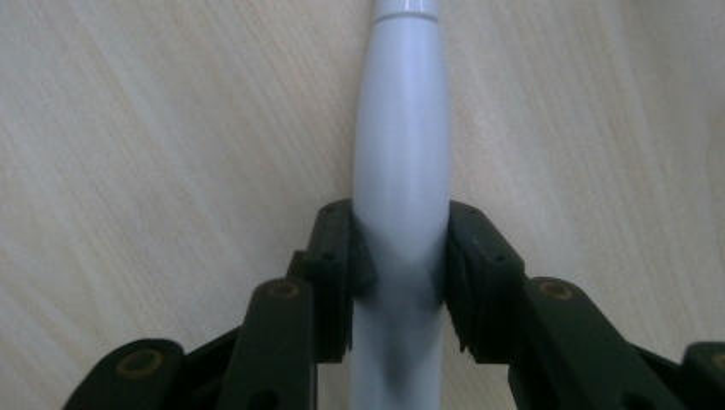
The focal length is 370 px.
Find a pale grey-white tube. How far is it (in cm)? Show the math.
Pixel: (404, 115)
Endpoints: (354, 204), (448, 205)
Size in pixels = √((448 - 354)² + (205 - 204)²) = 94 px
Actual size ≈ 2.2 cm
Distance from the camera = focal length × actual size / size in pixels = 370 × 2.2 / 94 = 8.7 cm
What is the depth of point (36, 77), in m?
0.102
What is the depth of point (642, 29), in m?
0.105
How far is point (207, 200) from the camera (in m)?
0.109
